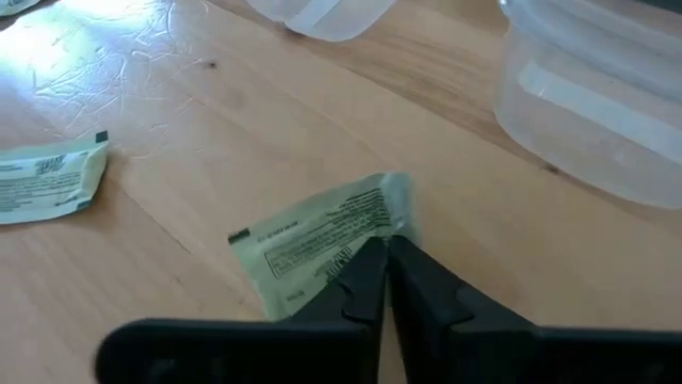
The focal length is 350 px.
Point x=481, y=162 closer than 64 mm to the lens? True or false?
false
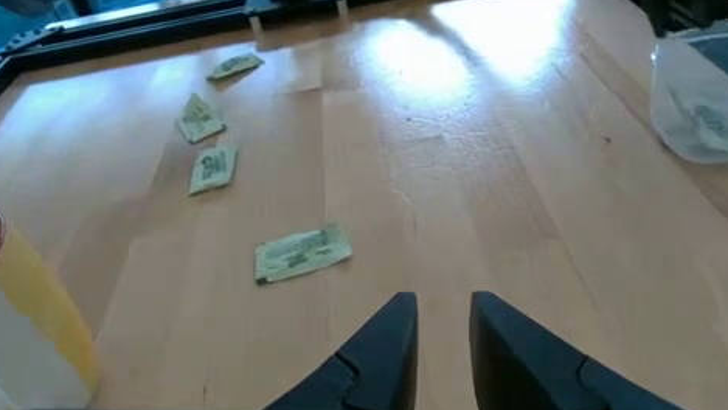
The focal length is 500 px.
Point x=391, y=45 closer than 790 mm to the lens? True or false?
true
